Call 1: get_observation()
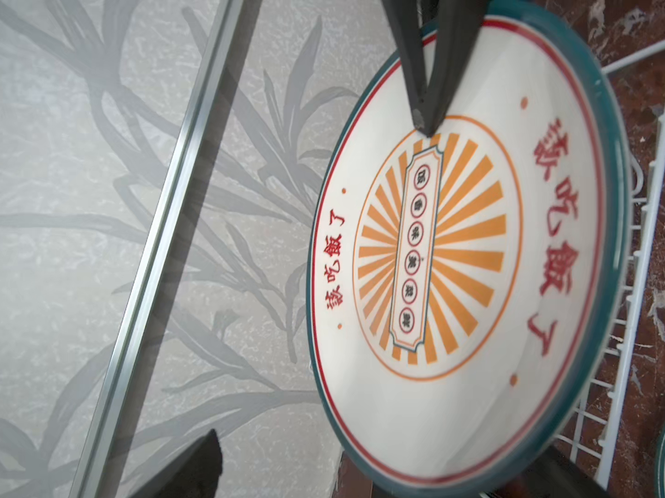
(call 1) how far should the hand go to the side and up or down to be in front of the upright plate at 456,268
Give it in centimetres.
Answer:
3.8 cm right and 3.0 cm up, then it's aligned.
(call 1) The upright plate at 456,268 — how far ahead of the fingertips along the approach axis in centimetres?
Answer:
6.0 cm or so.
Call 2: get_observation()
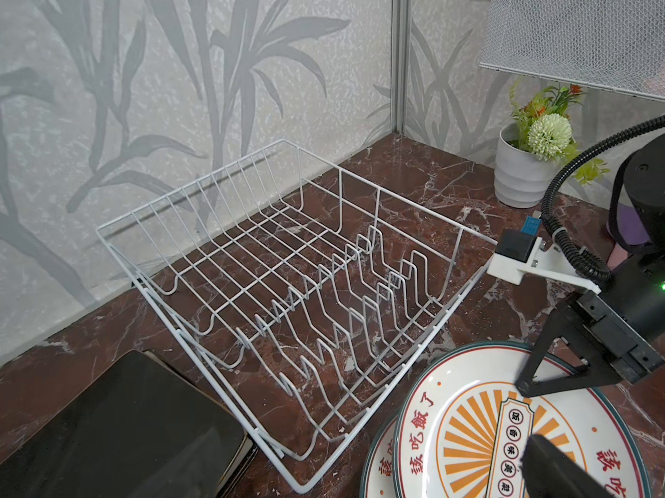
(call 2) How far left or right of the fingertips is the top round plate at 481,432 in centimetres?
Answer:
10.7 cm right, more or less.
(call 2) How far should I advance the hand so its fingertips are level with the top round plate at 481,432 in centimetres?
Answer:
Roughly 13.9 cm.
